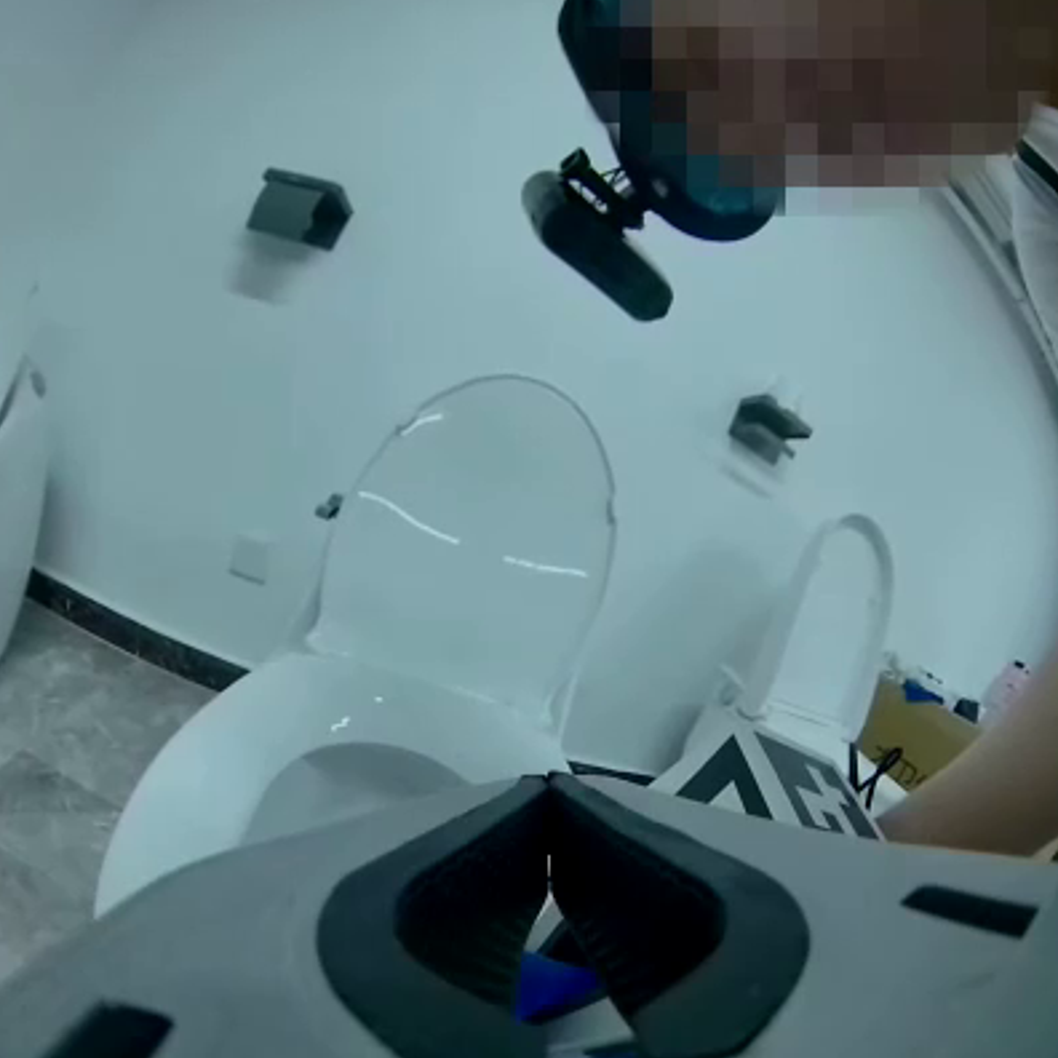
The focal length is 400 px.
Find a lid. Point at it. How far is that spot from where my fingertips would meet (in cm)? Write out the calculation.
Where the fingertips would meet: pixel (559, 764), depth ≈ 11.0 cm
Lid: pixel (471, 551), depth ≈ 50.6 cm
Forward = object depth - fingertip depth = 50.6 - 11.0 = 39.6 cm
Right of the fingertips ≈ -8.4 cm
Down from the fingertips ≈ -8.7 cm
Straight-line distance = √(forward² + right² + down²) = √(39.6² + (-8.4)² + (-8.7)²) = 41.4 cm
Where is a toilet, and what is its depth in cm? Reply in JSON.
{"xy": [428, 663], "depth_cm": 50.0}
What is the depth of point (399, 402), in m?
0.749
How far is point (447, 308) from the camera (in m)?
0.720
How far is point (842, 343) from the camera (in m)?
0.892
